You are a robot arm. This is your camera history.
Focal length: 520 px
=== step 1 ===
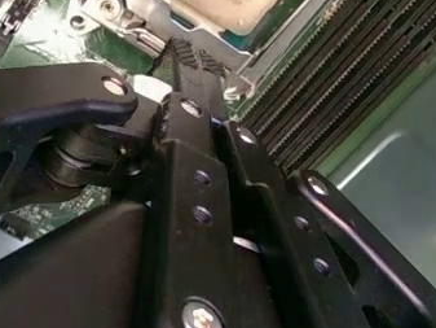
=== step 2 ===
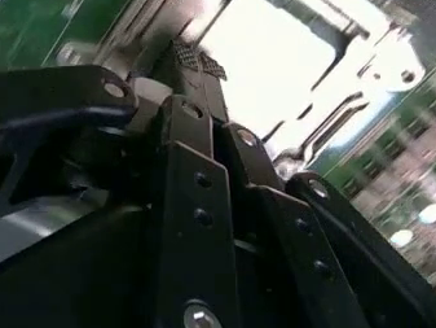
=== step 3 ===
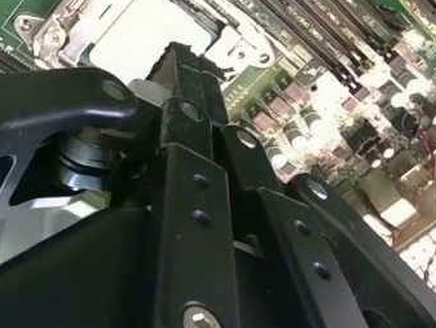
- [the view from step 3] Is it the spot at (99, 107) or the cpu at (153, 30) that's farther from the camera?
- the cpu at (153, 30)
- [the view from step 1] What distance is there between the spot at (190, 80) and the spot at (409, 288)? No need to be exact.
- approx. 0.07 m
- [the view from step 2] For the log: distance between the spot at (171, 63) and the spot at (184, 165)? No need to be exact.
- approx. 0.06 m
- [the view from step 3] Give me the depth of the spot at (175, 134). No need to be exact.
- approx. 0.11 m
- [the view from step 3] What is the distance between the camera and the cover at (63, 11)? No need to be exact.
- approx. 0.20 m
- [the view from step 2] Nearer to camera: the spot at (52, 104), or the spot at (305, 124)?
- the spot at (52, 104)
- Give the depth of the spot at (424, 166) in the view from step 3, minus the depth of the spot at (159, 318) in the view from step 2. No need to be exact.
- 0.22 m
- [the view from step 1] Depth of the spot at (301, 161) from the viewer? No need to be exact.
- approx. 0.21 m
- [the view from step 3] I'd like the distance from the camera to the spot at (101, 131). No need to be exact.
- approx. 0.10 m
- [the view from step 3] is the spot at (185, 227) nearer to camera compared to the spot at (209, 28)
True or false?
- true
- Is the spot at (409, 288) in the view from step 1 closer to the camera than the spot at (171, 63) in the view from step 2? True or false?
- true
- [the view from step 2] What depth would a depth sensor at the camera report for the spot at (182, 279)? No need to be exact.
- approx. 0.07 m
